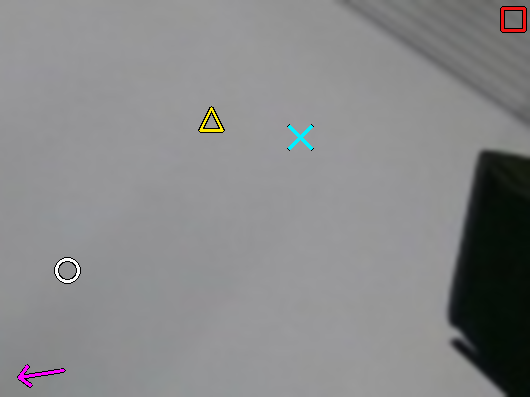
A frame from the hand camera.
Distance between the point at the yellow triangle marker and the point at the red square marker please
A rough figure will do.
0.17 metres
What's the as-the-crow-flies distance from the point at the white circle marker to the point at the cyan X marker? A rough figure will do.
0.12 metres
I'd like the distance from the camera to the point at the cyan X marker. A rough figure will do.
0.34 metres
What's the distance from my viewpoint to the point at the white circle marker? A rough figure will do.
0.27 metres
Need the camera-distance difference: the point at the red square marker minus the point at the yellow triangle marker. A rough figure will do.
0.09 metres
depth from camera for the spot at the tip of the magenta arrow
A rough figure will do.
0.25 metres
